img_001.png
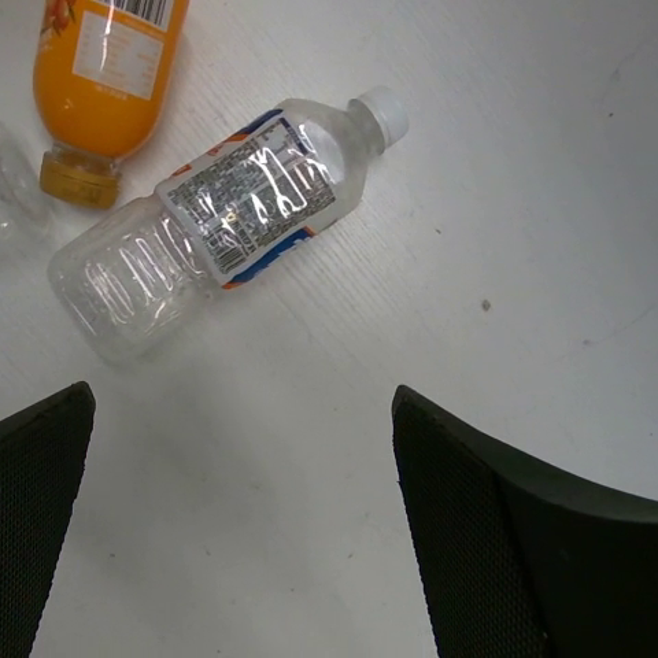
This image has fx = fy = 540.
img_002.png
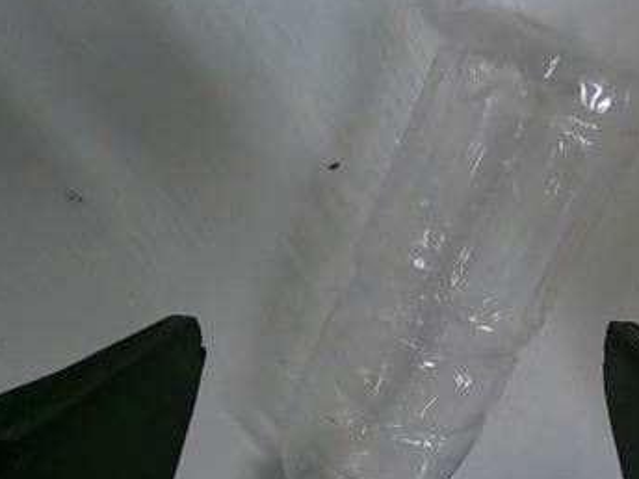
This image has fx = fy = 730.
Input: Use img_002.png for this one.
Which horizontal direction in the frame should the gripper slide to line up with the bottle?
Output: Right.
